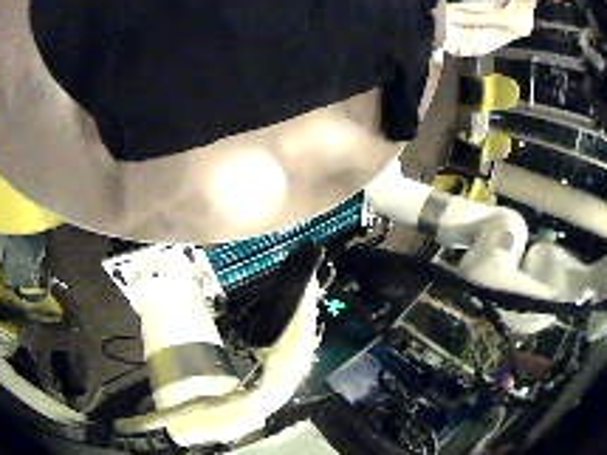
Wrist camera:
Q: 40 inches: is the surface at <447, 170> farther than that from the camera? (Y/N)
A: Y
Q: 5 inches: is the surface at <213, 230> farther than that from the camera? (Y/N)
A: Y
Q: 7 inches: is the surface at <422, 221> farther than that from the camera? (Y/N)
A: Y
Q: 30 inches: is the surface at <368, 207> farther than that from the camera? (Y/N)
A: N
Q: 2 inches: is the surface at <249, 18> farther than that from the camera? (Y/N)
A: Y
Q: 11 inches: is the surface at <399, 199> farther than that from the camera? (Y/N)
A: Y
